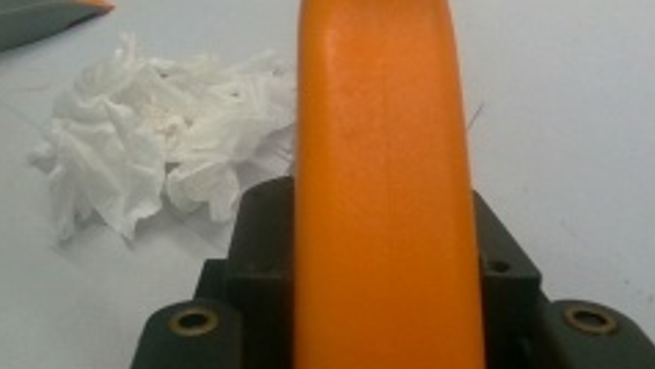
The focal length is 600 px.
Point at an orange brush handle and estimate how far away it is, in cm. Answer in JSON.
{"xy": [389, 337], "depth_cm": 6.8}
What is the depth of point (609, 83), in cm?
29.3
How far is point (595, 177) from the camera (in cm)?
24.9
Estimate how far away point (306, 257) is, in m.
0.07
